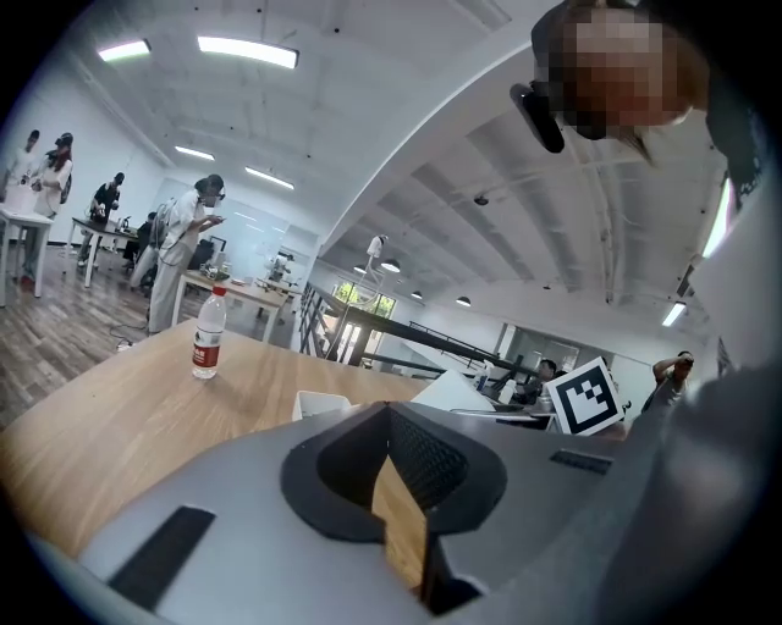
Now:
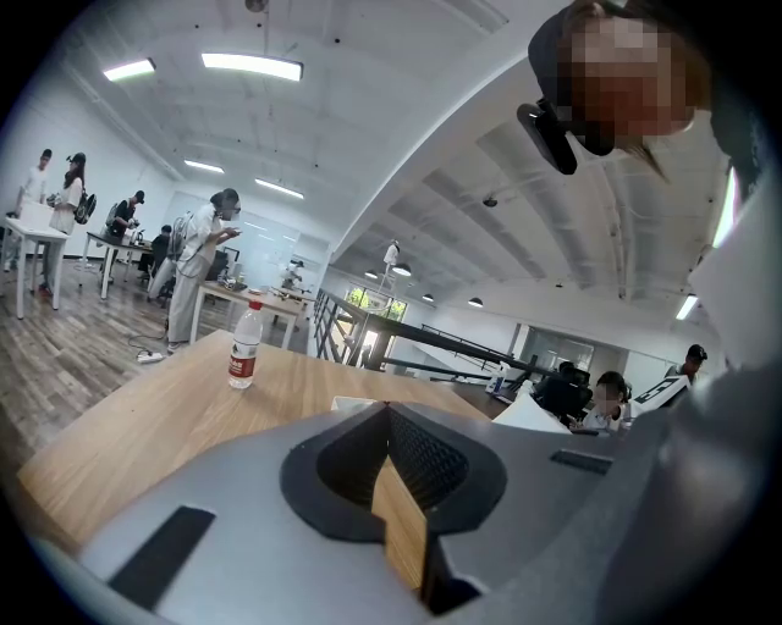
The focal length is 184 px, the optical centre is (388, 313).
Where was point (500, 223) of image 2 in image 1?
[491, 223]
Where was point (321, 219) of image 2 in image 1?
[311, 211]
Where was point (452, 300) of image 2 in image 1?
[440, 299]
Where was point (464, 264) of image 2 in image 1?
[454, 262]
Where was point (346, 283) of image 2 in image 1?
[334, 278]
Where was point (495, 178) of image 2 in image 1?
[487, 177]
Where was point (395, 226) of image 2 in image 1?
[385, 221]
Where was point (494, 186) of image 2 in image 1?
[486, 184]
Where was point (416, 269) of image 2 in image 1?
[405, 265]
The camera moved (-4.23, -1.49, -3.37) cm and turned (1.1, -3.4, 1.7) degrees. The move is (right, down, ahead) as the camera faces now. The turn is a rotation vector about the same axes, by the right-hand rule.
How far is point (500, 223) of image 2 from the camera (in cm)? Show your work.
Match in image 1: (491, 223)
Lens distortion: too large to triangulate
Depth by eye: about 341.8 cm
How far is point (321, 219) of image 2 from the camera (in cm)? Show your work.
Match in image 1: (311, 211)
Lens distortion: too large to triangulate
Depth by eye: about 473.4 cm
